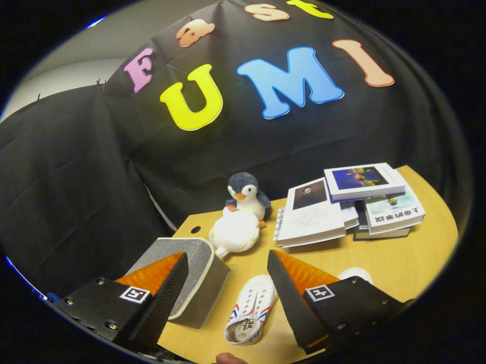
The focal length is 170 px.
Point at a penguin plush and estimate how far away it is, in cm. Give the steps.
Position in the image: (250, 200)
Edges: (228, 189), (270, 207)
Span in the image = sqrt((270 - 228)**2 + (207 - 189)**2) = 46 px
Real span ~ 15.6 cm
Distance = focal length * real span / span in the image = 170 * 15.6 / 46 = 57.7 cm
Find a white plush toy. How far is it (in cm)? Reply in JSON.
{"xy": [234, 234], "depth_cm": 46.9}
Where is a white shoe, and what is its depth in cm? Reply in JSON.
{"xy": [256, 297], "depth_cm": 27.3}
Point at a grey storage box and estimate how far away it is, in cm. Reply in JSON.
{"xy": [209, 271], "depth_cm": 36.2}
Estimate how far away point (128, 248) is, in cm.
90.2
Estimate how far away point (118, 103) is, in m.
0.863
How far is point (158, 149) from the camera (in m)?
0.905
